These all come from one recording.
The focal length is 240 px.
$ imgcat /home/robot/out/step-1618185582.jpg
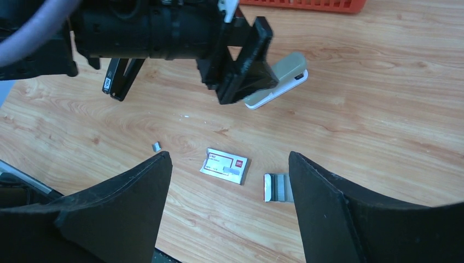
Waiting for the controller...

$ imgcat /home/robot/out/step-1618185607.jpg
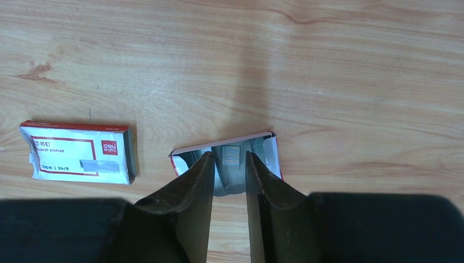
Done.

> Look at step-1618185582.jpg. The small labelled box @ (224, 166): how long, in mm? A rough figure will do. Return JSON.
{"estimate_mm": 67}
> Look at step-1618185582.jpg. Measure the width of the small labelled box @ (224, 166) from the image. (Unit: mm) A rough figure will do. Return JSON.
{"estimate_mm": 39}
